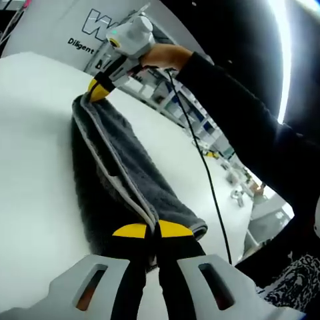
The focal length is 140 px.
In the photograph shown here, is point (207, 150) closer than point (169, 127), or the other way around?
point (169, 127)

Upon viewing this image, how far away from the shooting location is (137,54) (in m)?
0.203

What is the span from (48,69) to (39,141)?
0.505m

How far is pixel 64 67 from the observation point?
531 mm

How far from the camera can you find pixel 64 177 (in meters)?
0.155

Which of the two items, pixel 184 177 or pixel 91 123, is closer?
pixel 91 123

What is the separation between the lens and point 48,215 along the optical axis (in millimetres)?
105

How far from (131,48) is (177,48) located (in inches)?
3.77

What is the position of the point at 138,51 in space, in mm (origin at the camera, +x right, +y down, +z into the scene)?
(-34, -194, 199)

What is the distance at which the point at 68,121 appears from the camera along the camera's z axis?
246 mm

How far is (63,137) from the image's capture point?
203 mm

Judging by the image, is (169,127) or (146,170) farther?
(169,127)

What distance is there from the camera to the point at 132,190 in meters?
0.122

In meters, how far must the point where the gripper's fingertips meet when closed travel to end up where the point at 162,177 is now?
0.146

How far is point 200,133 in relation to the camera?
13.638 feet

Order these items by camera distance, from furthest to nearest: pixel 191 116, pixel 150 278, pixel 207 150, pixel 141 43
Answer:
pixel 191 116, pixel 207 150, pixel 141 43, pixel 150 278

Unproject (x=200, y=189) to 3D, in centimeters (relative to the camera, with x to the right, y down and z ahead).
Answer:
(14.5, 10.2, 48.0)

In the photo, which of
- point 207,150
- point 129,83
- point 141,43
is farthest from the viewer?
point 129,83

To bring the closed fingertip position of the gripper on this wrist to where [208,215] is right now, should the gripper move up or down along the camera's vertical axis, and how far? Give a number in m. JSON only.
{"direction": "down", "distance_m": 0.104}

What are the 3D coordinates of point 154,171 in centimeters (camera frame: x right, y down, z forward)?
(-1.1, 2.2, 26.6)

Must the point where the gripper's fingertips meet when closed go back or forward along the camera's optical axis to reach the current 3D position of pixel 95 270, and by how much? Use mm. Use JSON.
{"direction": "back", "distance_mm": 77}

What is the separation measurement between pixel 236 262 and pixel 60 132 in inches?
19.79

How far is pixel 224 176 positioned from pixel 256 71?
2.708 meters

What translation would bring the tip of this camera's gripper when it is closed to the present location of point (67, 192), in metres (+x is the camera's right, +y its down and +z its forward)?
(-0.103, -0.010, 0.018)

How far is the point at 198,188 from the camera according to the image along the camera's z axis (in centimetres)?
46.9

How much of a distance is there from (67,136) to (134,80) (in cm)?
249.9

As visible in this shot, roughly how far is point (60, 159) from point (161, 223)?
0.550ft
